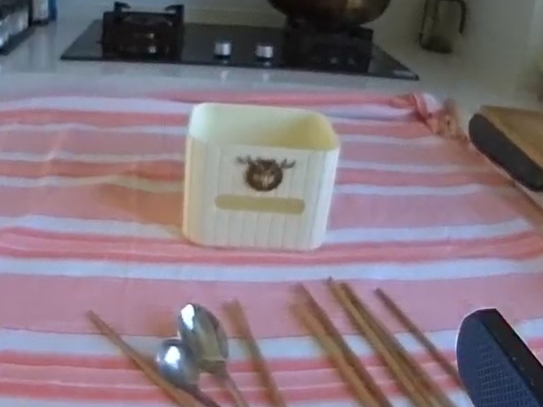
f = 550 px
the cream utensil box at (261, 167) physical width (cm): 15
